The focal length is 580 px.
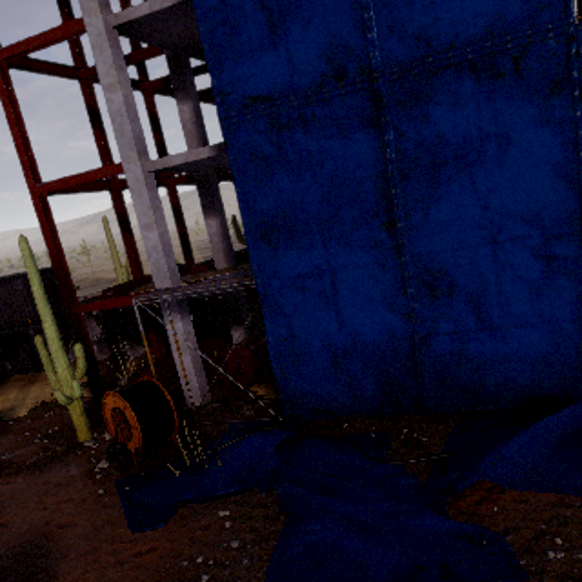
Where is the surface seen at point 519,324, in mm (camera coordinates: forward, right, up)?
(13226, 5281, -823)

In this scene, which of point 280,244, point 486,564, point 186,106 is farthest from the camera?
point 186,106

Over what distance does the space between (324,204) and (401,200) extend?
6.10ft

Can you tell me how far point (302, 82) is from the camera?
1399 cm

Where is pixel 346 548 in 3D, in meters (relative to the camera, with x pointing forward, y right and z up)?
(9.28, 0.93, -4.33)

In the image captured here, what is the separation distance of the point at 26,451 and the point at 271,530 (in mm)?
10298

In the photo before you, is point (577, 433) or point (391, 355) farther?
point (391, 355)

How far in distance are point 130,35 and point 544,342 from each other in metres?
14.9

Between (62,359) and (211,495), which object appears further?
(62,359)

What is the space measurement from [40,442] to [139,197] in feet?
26.8

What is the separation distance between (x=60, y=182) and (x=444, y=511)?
15561 mm

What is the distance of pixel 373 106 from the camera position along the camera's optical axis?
44.3ft

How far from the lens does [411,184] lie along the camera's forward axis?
13522 millimetres

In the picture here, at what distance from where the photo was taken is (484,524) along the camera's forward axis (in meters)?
9.25

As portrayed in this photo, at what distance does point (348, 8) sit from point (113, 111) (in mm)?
7963

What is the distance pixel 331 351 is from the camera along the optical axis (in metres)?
15.1

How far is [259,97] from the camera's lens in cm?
1444

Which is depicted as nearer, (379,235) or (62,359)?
(379,235)

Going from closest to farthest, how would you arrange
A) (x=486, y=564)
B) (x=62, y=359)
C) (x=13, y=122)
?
1. (x=486, y=564)
2. (x=62, y=359)
3. (x=13, y=122)

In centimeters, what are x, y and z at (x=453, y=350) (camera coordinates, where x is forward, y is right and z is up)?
(1389, 396, -148)

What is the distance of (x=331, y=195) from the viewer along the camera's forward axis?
46.8 ft

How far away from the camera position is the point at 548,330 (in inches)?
513

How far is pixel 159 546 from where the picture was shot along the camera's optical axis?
1079cm
